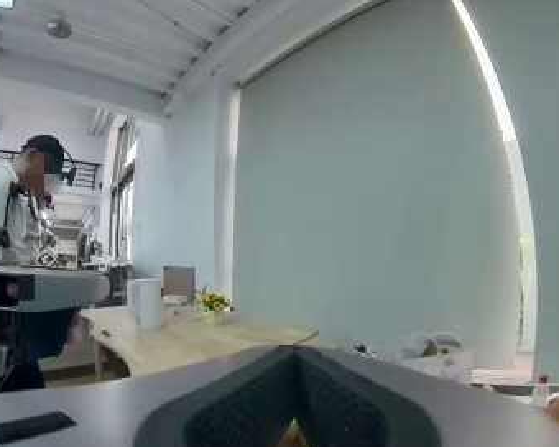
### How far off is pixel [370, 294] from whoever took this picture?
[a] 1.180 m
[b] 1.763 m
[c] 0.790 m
[a] 1.180 m

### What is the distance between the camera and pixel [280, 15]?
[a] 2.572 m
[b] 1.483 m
[b] 1.483 m

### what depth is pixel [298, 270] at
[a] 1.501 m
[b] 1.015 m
[a] 1.501 m

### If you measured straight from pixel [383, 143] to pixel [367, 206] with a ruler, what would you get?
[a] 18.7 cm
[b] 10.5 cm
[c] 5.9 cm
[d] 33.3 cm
[d] 33.3 cm

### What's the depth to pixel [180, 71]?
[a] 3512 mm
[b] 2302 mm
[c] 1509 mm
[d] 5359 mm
[b] 2302 mm

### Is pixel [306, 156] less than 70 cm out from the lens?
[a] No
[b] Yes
[a] No

